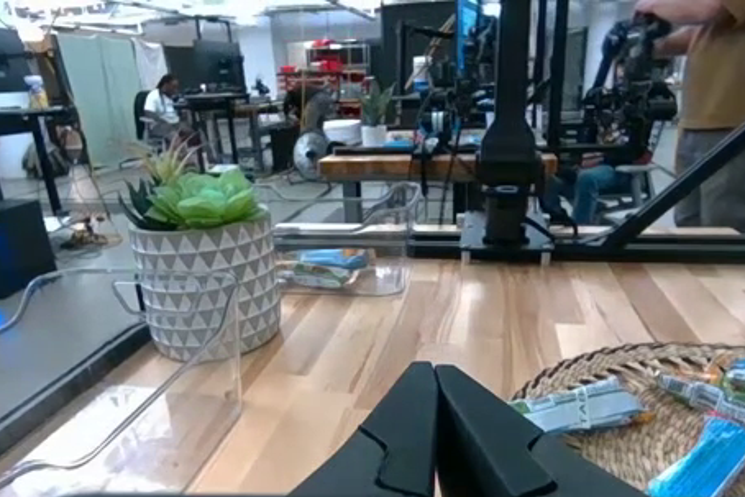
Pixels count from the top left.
In which direction and by how much should the end effector translate sideways to align with the potted plant located at [201, 223]?
Looks like 17.8 centimeters to the left.

For this image, determine the depth of the potted plant located at [201, 223].
46.2 centimeters.

